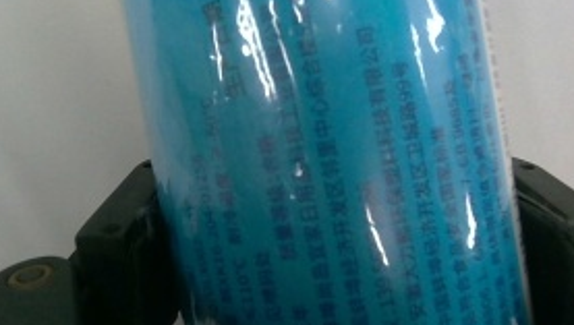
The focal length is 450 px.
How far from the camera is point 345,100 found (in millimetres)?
57

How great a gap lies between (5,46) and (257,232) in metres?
0.09

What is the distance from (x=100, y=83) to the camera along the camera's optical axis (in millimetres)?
113

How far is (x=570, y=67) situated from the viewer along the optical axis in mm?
126

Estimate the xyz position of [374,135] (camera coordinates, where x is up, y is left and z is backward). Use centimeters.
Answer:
(0.4, -1.1, -5.8)

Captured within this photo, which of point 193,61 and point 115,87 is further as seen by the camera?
point 115,87

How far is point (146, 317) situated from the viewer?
7.2cm

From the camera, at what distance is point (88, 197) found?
11.6 cm

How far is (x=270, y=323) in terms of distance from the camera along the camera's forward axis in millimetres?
61

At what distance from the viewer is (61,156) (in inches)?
4.47

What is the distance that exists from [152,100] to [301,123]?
0.078 ft

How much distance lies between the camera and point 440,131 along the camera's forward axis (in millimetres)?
60

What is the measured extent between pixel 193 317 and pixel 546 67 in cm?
11.6

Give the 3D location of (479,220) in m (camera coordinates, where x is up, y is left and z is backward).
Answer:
(-0.008, -0.027, -0.063)

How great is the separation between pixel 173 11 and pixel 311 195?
3.1cm

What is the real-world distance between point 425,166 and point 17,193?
0.334 feet

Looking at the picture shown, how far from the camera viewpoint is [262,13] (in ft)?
0.18

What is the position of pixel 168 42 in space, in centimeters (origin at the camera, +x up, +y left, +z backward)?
(1.6, 1.6, -6.2)

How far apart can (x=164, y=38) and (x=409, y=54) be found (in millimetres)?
33

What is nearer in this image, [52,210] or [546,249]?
[546,249]

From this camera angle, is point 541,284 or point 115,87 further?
point 115,87
